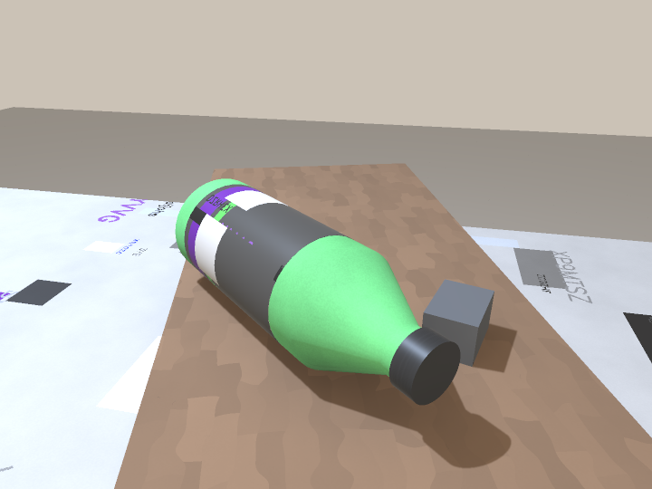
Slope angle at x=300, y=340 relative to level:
88°
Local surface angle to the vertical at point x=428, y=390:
0°
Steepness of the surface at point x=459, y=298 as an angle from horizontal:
0°
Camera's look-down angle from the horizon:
25°
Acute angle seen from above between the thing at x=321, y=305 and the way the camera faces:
37°
